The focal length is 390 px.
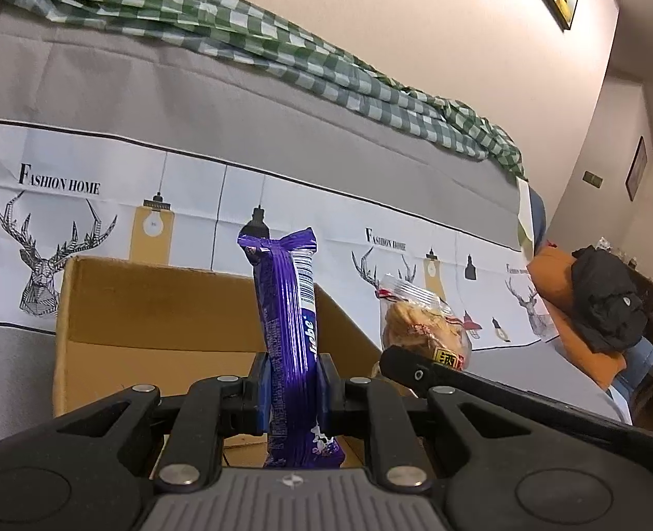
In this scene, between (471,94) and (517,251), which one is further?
(517,251)

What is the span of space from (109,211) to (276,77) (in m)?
0.35

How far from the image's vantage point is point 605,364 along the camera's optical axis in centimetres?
95.0

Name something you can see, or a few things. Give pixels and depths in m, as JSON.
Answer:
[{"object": "purple snack bar", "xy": [288, 317], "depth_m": 0.144}, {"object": "green checked cloth", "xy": [202, 20], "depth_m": 0.488}, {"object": "open cardboard box", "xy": [120, 332], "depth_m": 0.353}, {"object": "biscuit bag", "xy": [426, 327], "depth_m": 0.217}, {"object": "deer-print cover", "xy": [47, 214], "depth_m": 0.431}]

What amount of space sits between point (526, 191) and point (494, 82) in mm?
418

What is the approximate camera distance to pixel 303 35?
0.70 meters

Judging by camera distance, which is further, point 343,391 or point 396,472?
point 343,391

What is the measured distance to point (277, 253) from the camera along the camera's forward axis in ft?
0.52

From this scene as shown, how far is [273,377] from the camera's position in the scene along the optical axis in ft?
0.43

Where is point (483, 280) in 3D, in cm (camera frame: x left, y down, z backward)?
(-44.0, 4.0, -102.0)

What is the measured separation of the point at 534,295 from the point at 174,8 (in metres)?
1.25

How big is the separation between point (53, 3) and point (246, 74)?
339mm

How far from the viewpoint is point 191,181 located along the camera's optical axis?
55.1 cm

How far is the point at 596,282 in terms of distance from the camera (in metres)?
1.07

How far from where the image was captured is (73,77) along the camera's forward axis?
40.8 centimetres

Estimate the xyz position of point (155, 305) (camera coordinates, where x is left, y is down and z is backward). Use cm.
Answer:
(17.1, 4.0, -36.0)

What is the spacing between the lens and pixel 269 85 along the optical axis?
596 millimetres

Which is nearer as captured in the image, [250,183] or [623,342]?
[250,183]
